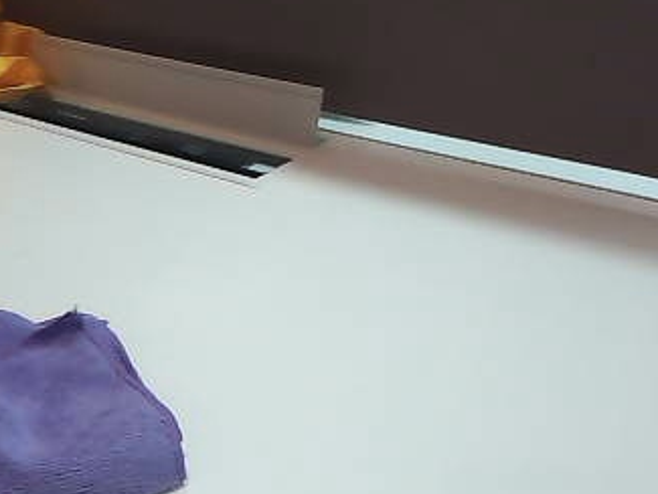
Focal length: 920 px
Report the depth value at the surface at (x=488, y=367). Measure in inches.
20.4 inches

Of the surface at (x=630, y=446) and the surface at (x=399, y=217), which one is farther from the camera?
The surface at (x=399, y=217)

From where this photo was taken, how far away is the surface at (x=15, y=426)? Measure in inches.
15.8 inches

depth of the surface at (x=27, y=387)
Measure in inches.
17.7 inches

